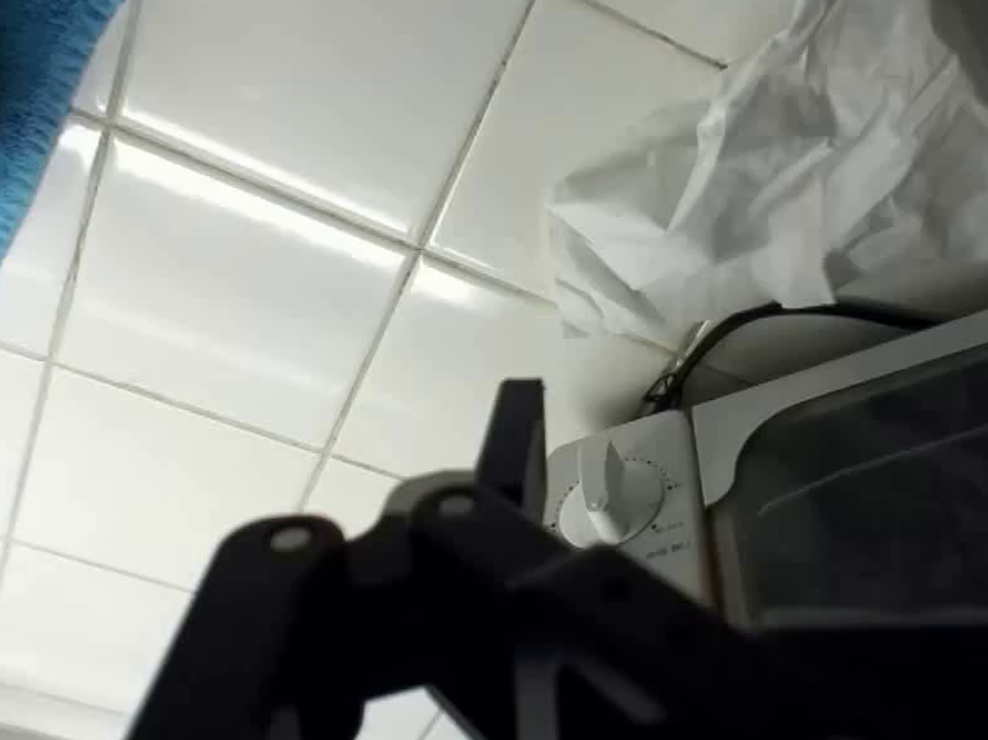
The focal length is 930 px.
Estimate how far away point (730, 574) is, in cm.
29.1
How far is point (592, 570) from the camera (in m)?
0.095
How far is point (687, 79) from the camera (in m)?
0.305
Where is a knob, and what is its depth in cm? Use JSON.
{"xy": [612, 502], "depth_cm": 31.4}
